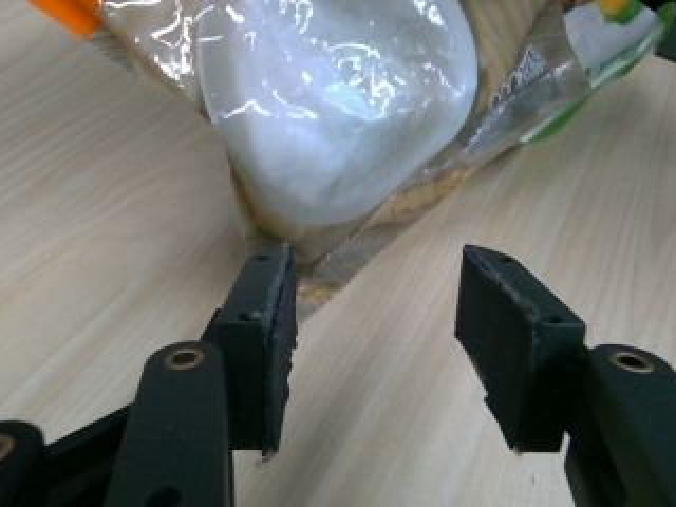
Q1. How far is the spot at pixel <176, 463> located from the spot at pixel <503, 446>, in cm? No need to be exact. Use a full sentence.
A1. A straight line from the spot at pixel <176, 463> to the spot at pixel <503, 446> would be 12 cm long.

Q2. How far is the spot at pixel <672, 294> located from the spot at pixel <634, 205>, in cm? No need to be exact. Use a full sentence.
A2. A straight line from the spot at pixel <672, 294> to the spot at pixel <634, 205> would be 5 cm long.

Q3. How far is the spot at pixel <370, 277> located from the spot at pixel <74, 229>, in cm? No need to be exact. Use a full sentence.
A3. A straight line from the spot at pixel <370, 277> to the spot at pixel <74, 229> would be 11 cm long.

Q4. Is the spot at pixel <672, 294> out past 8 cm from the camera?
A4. yes

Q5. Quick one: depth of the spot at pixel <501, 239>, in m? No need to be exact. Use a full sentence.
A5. The spot at pixel <501, 239> appears at a camera distance of 0.19 m.

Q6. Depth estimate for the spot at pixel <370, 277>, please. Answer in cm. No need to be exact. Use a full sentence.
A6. The spot at pixel <370, 277> sits 17 cm from the camera.

